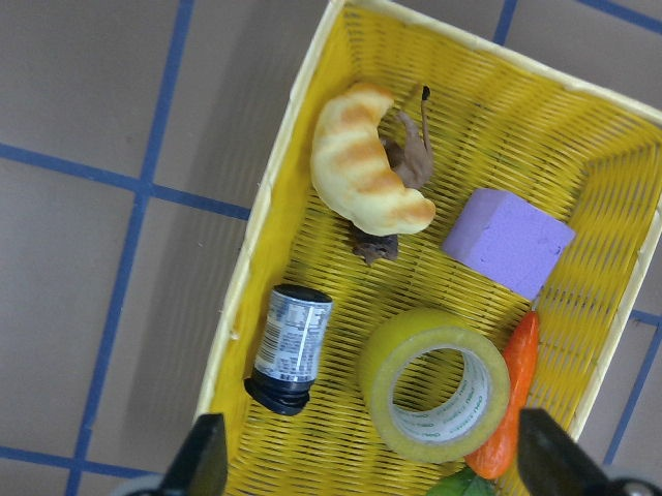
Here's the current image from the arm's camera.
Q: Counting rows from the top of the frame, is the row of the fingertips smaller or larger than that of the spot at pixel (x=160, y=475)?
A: Smaller
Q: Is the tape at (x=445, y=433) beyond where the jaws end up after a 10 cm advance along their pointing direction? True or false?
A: True
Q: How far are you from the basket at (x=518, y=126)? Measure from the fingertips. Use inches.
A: 12.2 in
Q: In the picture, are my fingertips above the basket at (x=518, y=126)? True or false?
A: False
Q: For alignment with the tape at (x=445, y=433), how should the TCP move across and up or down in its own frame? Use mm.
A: Right 77 mm and down 115 mm
